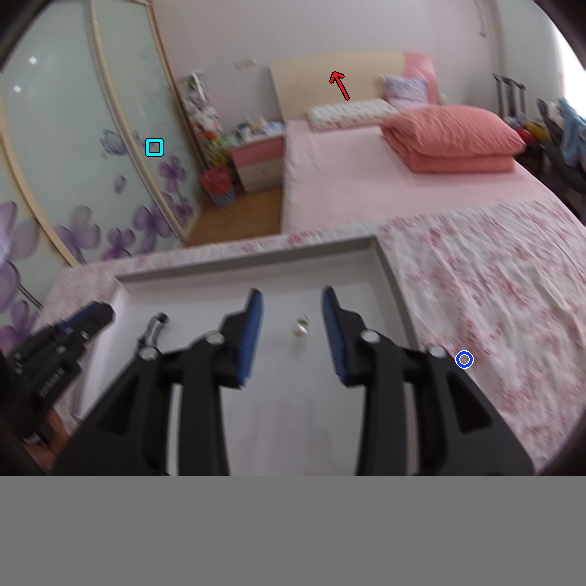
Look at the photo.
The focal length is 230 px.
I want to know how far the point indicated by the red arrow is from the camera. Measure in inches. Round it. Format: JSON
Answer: {"answer_in": 58}
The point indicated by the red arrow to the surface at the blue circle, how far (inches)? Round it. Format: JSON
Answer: {"answer_in": 79}
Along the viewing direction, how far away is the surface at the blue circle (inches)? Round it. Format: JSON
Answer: {"answer_in": 5}
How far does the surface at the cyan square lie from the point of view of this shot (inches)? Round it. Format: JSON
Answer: {"answer_in": 52}
